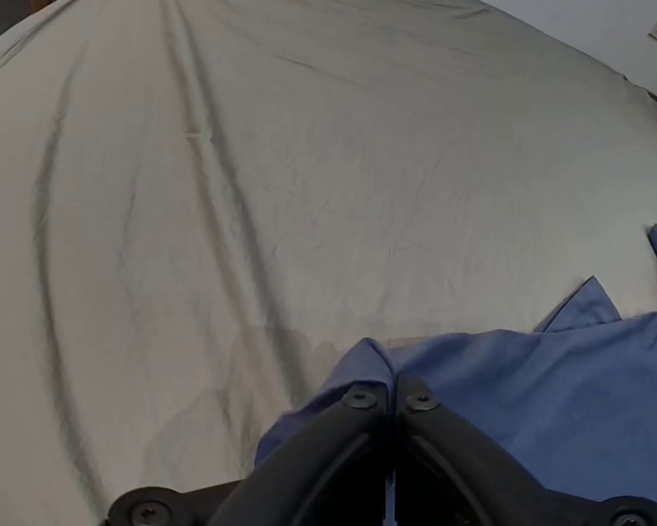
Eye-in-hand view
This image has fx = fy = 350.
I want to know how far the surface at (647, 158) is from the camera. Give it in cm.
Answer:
47.9 cm
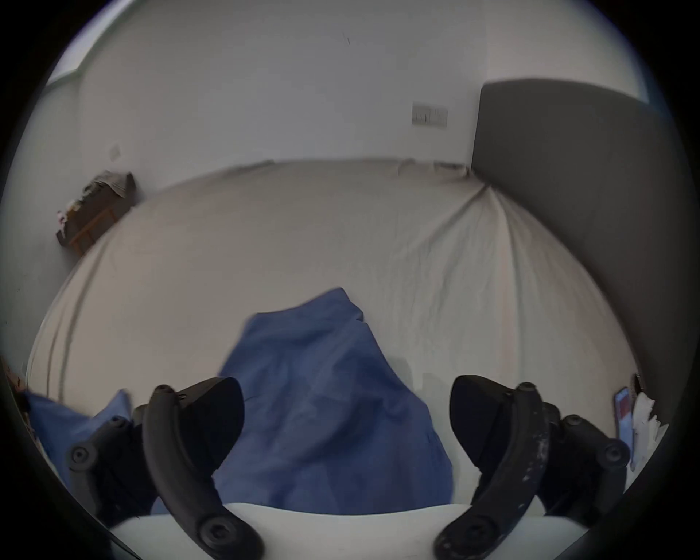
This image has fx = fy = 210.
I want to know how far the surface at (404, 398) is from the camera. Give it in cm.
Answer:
16.3 cm
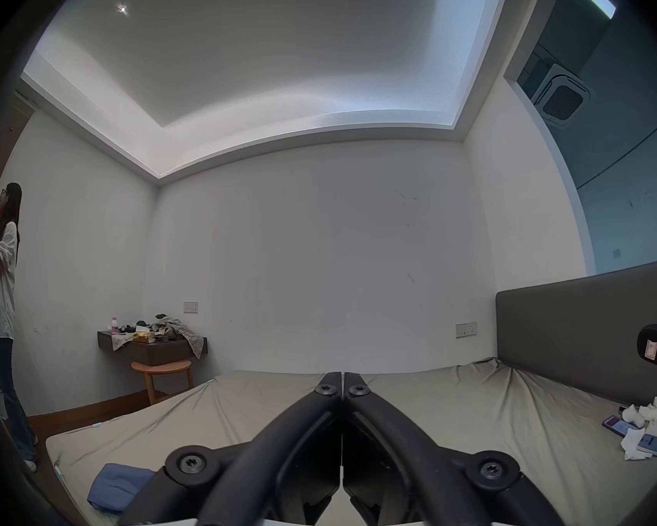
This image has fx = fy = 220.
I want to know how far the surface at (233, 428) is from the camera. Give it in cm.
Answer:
65.4 cm
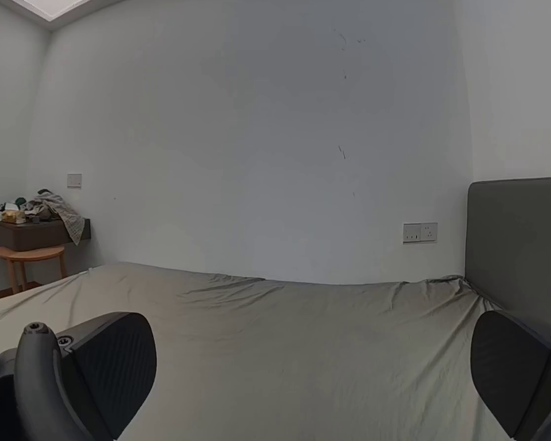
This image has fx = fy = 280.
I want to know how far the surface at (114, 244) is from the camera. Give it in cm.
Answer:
165.1 cm
